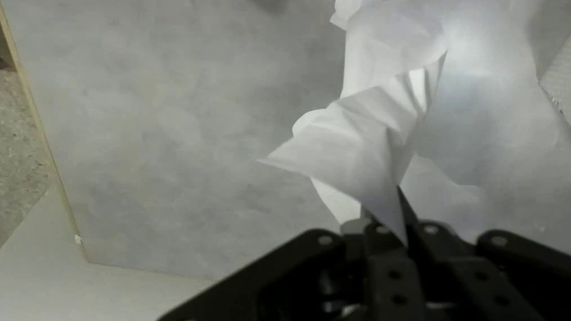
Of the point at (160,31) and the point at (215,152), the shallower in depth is the point at (160,31).
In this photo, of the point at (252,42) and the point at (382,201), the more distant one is the point at (252,42).
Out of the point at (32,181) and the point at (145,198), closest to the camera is the point at (145,198).
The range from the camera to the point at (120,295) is 33.5 inches.
